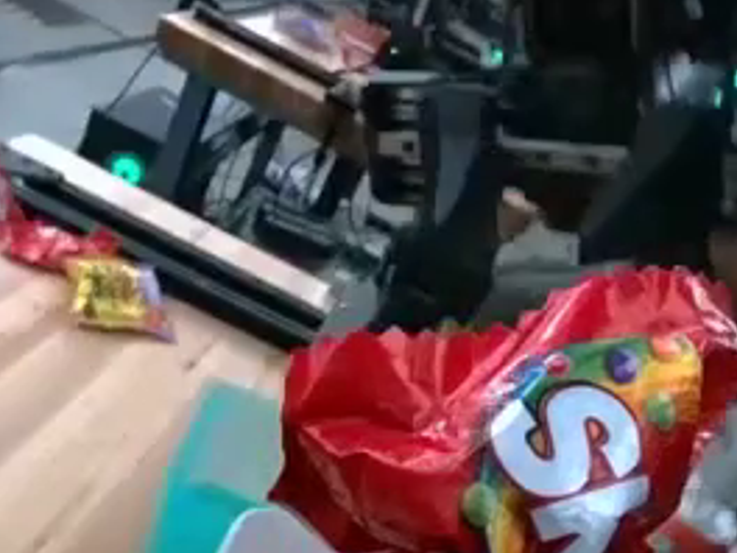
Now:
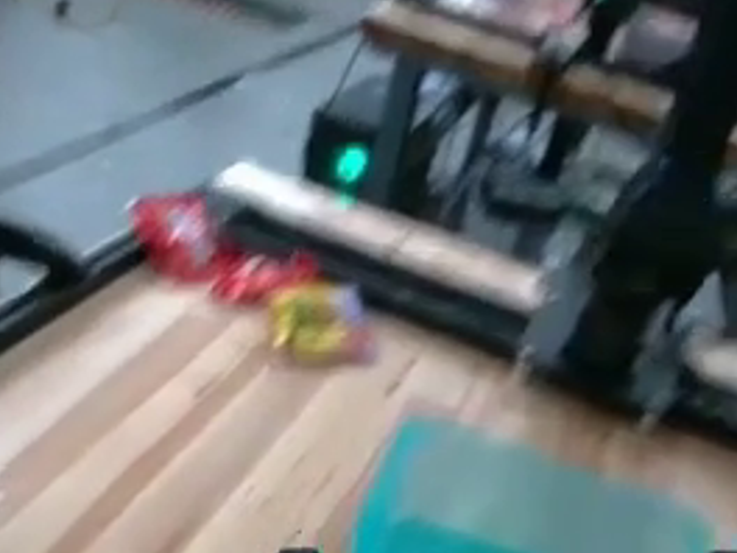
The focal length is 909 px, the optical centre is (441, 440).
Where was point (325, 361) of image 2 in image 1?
[122, 333]
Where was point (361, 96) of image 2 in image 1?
[146, 104]
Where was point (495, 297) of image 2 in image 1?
[290, 299]
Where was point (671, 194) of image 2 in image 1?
[465, 217]
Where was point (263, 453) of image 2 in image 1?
[58, 409]
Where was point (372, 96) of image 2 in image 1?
[158, 105]
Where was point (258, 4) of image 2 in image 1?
out of view
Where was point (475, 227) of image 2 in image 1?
hidden
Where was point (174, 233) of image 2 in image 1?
out of view
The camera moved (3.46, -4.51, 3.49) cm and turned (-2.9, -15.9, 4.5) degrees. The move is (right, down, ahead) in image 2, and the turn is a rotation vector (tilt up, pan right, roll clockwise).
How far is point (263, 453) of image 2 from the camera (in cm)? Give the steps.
In image 1: (58, 409)
Lens distortion: small
Corrected for the turn = (58, 409) rotated by (2.9, 15.9, -4.5) degrees = (327, 385)
Disparity in y = 385 - 453 = -68 px
Pixels from centre = 385 - 440 = -55 px
Depth = (focal length × move down - pixels from centre × move ahead) / disparity = (909 × (-4.51) - (-55) × 3.49) / (-68) = (-4099.59 - (-191.95)) / (-68) = -3907.64 / (-68) = 57.5 cm
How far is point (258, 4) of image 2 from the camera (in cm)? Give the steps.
In image 1: out of view, so can't triangulate
Depth by eye ≈ 489.3 cm
